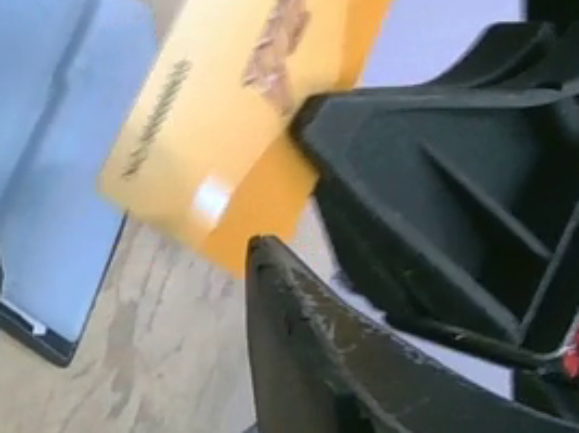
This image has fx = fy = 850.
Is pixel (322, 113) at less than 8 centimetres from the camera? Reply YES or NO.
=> NO.
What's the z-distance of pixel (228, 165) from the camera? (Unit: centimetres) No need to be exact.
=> 17 centimetres.
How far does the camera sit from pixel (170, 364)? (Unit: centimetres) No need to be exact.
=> 38 centimetres.
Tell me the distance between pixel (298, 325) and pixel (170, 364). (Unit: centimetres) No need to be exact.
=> 28 centimetres.
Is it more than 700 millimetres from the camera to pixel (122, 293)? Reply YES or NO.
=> NO.
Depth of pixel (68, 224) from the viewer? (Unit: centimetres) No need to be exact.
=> 24 centimetres.
